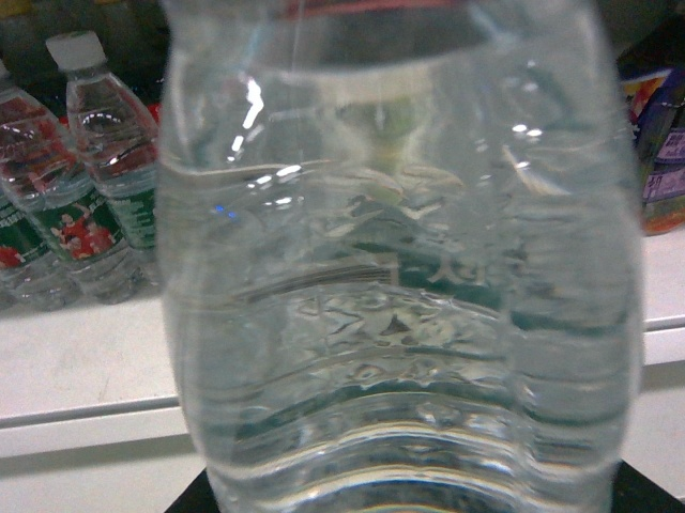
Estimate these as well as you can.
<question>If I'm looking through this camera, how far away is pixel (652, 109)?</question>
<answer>About 14.4in.</answer>
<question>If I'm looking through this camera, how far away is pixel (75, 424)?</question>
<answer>About 12.8in.</answer>
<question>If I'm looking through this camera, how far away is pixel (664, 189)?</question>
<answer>About 15.6in.</answer>
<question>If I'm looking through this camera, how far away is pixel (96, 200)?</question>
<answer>About 13.6in.</answer>
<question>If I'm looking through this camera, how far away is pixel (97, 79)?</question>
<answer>About 11.9in.</answer>
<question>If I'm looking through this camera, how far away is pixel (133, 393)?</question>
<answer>About 13.2in.</answer>
